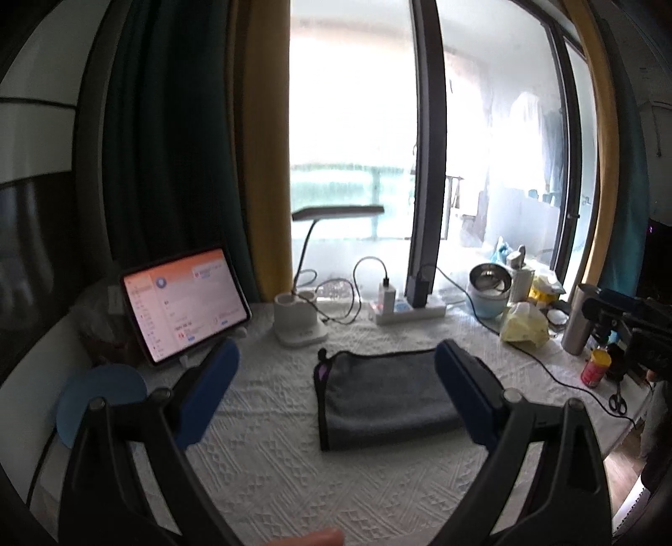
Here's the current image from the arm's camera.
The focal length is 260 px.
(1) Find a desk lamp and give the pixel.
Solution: (x=300, y=324)
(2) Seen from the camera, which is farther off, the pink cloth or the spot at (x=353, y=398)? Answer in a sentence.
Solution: I don't see any pink cloth in this image.
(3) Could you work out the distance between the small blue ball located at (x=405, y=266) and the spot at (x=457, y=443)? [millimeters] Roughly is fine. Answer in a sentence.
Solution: The camera can't see the small blue ball from here.
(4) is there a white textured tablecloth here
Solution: Yep.
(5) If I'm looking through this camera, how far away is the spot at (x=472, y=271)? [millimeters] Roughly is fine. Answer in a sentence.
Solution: I'd say 589 millimetres.
